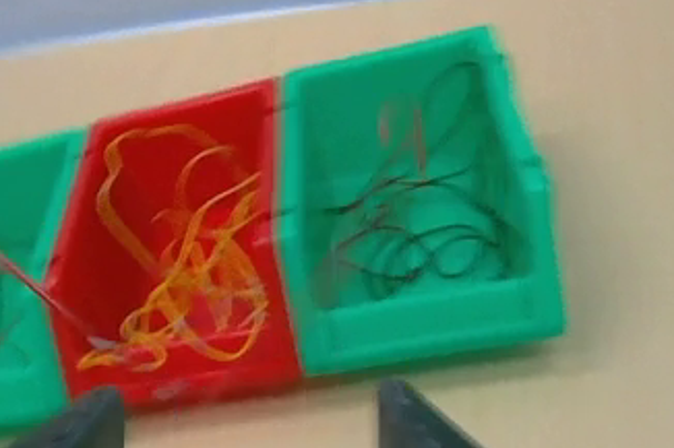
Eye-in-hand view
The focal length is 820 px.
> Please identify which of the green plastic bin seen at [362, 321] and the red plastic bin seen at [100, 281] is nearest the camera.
Looking at the green plastic bin seen at [362, 321] and the red plastic bin seen at [100, 281], the camera sits closer to the green plastic bin.
